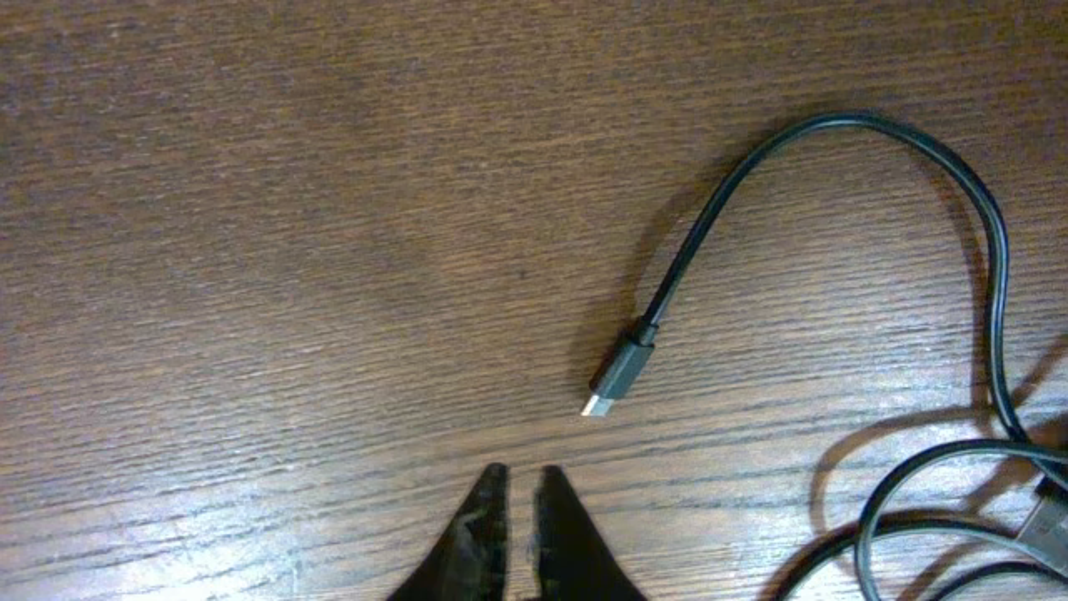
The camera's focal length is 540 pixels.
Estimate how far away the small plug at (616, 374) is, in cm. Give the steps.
Physical size ≈ 2.7 cm
Edge pixels: (590, 415), (649, 324)
Size in the image = √((649 - 590)² + (415 - 324)²) = 108 px
Distance from the camera = focal length × physical size / size in the image = 540 × 2.7 / 108 = 13.5 cm
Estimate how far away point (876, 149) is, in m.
0.12
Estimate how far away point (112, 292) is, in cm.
12.9
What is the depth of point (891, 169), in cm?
12.5
